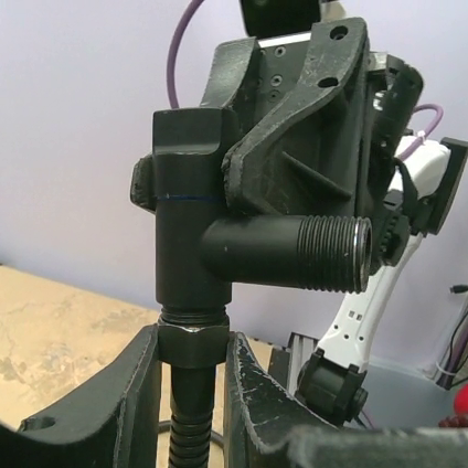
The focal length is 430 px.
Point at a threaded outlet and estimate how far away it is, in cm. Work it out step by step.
Location: (333, 243)
Opposite edges: (333, 290), (335, 217)
Apparent size = sqrt((335 - 333)^2 + (290 - 217)^2) = 73 px
Actual size ≈ 1.8 cm
Distance = focal length * actual size / apparent size = 430 * 1.8 / 73 = 10.6 cm
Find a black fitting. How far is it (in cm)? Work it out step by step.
Location: (282, 251)
Opposite edges: (285, 286), (287, 217)
Apparent size = sqrt((287 - 285)^2 + (286 - 217)^2) = 69 px
Actual size ≈ 1.9 cm
Distance = focal length * actual size / apparent size = 430 * 1.9 / 69 = 11.8 cm
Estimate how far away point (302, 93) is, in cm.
16.3
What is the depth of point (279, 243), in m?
0.11
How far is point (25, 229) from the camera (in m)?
0.97
